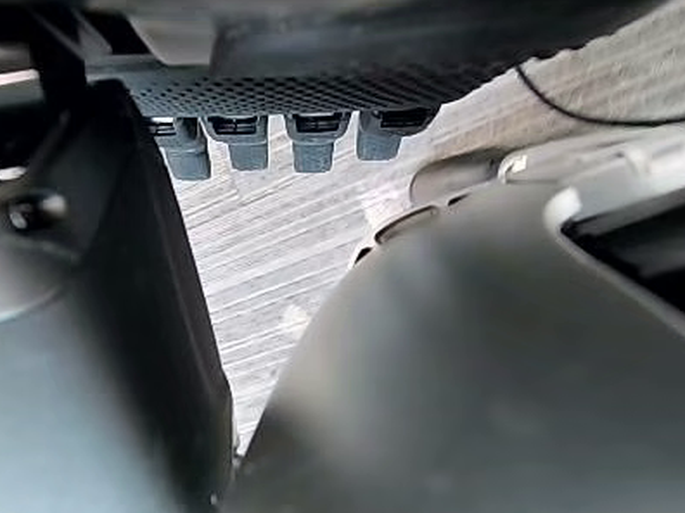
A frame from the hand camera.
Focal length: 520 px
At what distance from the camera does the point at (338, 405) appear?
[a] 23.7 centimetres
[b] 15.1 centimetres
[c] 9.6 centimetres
[c] 9.6 centimetres
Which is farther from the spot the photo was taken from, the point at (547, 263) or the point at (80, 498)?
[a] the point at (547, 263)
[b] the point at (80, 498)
[a] the point at (547, 263)
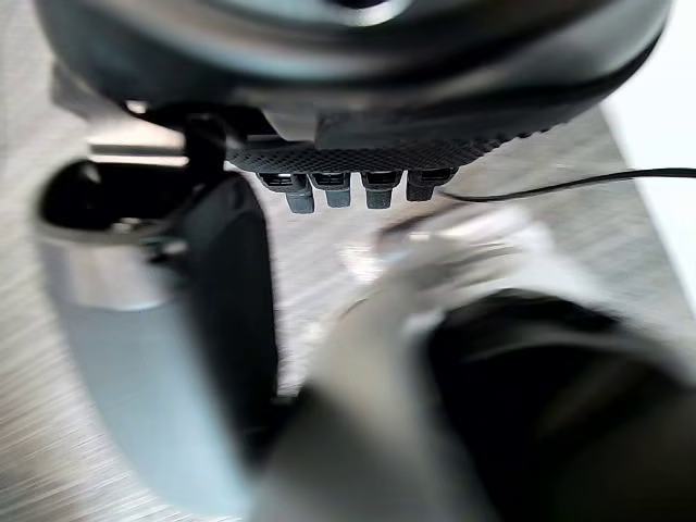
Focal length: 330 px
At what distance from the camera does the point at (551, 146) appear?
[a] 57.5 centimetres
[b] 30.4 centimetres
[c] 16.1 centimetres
[a] 57.5 centimetres
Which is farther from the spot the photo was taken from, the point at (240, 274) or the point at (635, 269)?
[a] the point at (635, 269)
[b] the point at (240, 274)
[a] the point at (635, 269)
